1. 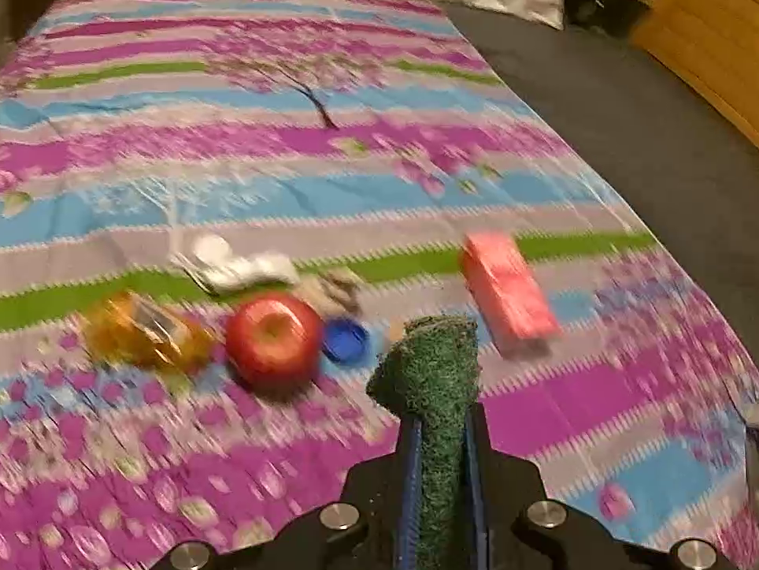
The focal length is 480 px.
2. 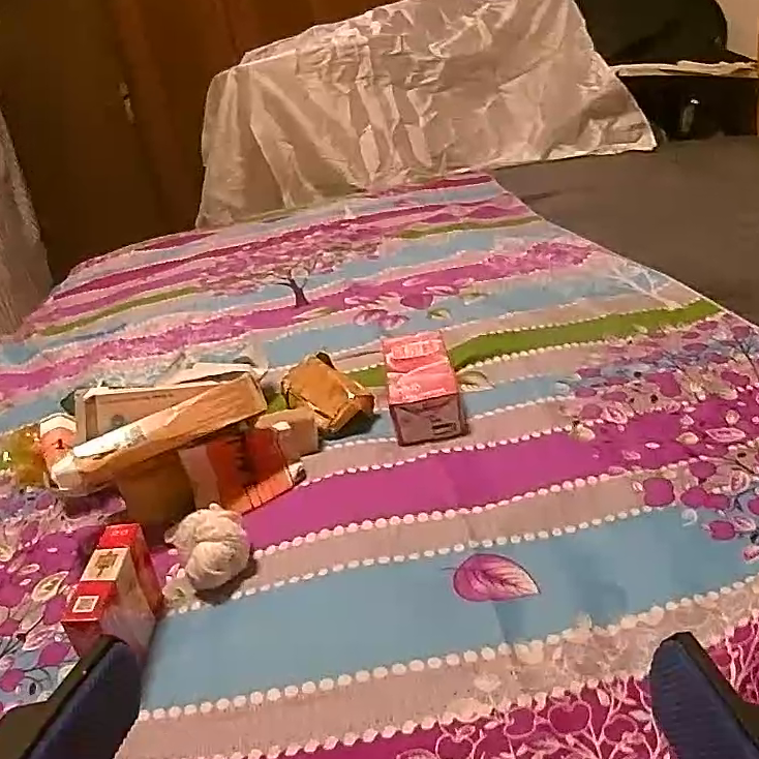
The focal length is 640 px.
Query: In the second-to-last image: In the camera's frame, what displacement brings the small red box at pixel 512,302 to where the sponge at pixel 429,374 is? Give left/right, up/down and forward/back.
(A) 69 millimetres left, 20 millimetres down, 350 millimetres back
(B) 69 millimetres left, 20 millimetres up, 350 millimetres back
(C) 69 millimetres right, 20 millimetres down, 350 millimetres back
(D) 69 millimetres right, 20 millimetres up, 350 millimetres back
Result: (A) 69 millimetres left, 20 millimetres down, 350 millimetres back
